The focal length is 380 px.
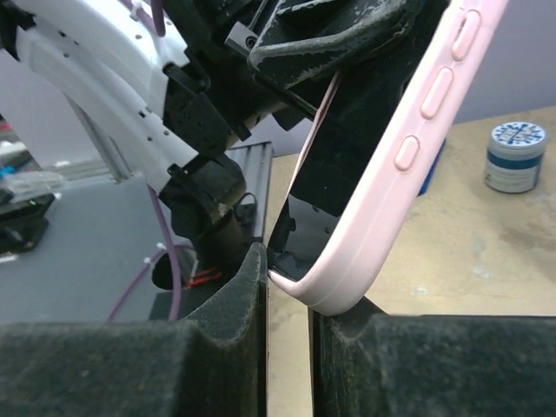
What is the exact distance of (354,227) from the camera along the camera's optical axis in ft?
0.236

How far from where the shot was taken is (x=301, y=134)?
697 millimetres

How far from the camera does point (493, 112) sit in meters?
0.636

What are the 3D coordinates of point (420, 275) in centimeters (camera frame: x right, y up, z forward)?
(15.7, -7.4, 40.6)

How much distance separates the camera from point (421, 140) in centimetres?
7.3

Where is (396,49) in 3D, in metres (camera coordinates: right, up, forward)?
(0.031, 0.041, 0.097)

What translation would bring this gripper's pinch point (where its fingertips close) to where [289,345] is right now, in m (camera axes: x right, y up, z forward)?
(0.007, -0.122, 0.233)

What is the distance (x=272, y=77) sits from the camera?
0.160m

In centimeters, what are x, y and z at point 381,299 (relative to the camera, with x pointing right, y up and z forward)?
(11.1, -9.7, 39.6)

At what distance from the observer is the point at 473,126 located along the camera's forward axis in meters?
0.607

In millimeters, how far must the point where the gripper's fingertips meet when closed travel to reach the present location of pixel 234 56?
168

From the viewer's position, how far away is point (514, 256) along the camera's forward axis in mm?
393

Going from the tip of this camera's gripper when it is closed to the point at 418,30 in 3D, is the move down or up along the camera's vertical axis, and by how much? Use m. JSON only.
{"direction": "up", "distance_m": 0.060}

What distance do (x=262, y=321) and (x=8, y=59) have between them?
96.3cm

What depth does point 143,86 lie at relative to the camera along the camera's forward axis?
1.038 feet

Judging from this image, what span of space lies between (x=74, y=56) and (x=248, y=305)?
1.242ft

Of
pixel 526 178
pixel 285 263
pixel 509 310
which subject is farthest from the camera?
pixel 526 178

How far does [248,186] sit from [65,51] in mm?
321

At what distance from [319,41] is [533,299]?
0.355 m

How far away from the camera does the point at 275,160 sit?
26.86 inches

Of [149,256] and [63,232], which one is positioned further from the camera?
[63,232]

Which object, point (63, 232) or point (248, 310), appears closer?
point (248, 310)

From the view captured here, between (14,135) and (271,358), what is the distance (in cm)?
123.1

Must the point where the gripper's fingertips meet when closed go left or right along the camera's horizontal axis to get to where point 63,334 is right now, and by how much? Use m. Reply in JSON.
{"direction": "left", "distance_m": 0.025}

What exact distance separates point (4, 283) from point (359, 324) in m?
0.663

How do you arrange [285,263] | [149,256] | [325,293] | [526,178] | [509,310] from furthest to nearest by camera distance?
[149,256] > [526,178] > [509,310] > [285,263] > [325,293]

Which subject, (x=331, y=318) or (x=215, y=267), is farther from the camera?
(x=215, y=267)
